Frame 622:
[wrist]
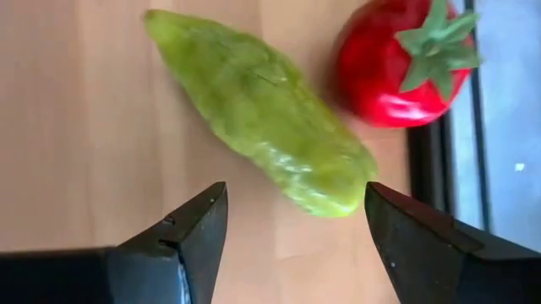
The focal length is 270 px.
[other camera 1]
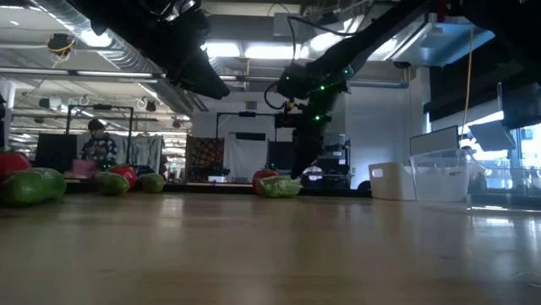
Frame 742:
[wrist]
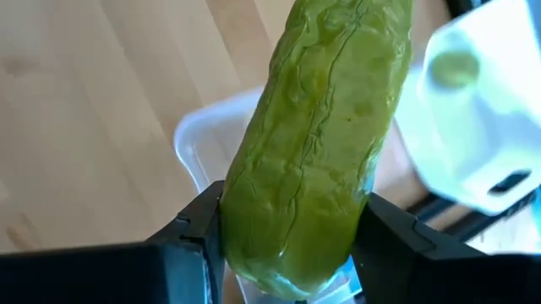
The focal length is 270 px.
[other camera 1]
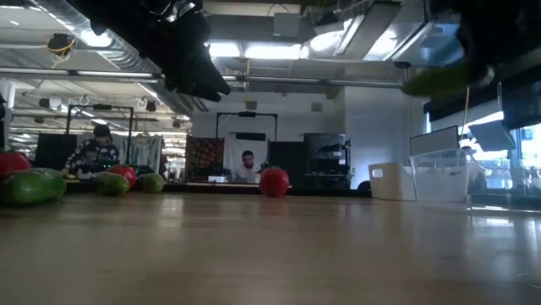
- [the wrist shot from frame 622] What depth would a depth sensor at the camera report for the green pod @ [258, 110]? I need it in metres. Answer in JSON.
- {"value_m": 0.116}
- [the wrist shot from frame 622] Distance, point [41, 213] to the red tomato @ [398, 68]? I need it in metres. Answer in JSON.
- {"value_m": 0.175}
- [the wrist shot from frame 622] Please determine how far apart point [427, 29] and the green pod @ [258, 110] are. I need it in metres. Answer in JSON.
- {"value_m": 0.081}
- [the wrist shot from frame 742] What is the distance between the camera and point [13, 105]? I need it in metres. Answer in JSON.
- {"value_m": 0.243}
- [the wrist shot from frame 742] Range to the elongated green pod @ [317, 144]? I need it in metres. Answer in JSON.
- {"value_m": 0.076}
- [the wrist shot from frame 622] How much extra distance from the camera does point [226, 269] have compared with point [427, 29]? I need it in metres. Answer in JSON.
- {"value_m": 0.034}
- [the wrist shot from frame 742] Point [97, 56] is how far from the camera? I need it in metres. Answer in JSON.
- {"value_m": 0.256}
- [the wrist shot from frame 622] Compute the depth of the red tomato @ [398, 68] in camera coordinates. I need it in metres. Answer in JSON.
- {"value_m": 0.121}
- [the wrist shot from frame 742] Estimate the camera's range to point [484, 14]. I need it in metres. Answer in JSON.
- {"value_m": 0.267}
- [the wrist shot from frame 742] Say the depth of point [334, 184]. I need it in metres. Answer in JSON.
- {"value_m": 0.076}
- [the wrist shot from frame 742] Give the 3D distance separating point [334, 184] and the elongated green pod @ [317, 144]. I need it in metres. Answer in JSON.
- {"value_m": 0.012}
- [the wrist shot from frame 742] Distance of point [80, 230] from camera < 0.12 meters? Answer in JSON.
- {"value": false}
